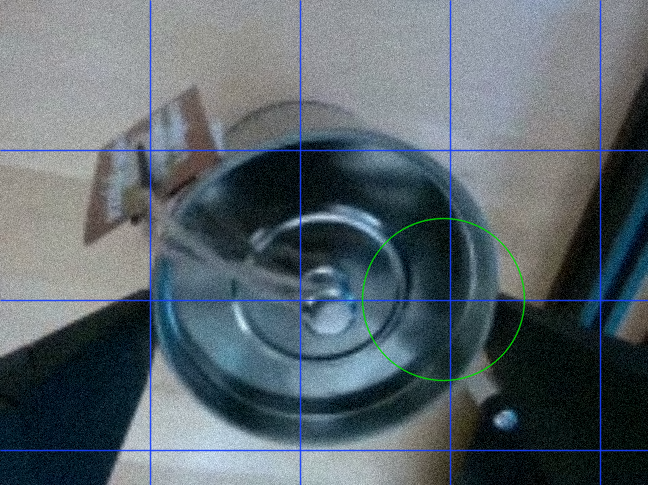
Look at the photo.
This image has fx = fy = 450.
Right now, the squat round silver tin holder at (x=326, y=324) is 15 mm from the gripper tips.
